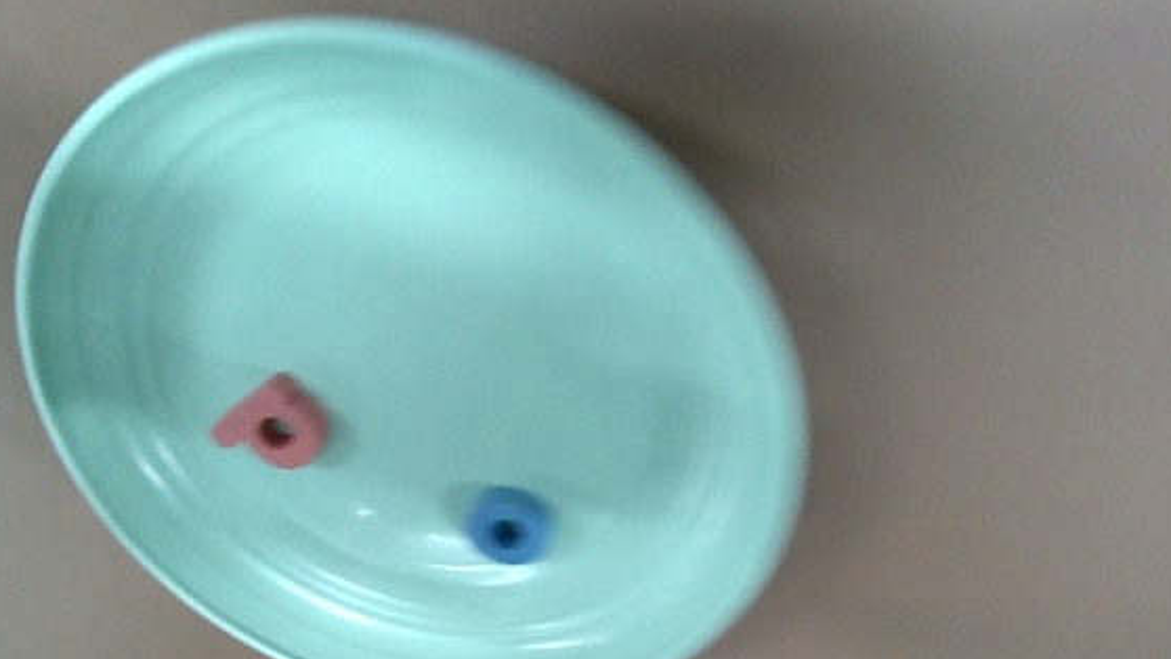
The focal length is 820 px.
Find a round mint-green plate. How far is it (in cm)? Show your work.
Location: (714, 282)
Edges: (46, 164), (773, 568)
Size in the image = sqrt((773 - 46)^2 + (568 - 164)^2) = 832 px
True size: about 19.3 cm
Depth = focal length * true size / size in the image = 820 * 19.3 / 832 = 19.0 cm
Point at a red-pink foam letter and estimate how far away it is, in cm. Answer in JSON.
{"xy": [273, 422], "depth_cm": 23.3}
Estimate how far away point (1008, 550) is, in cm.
22.2
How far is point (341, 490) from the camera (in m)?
0.243
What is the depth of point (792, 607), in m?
0.247
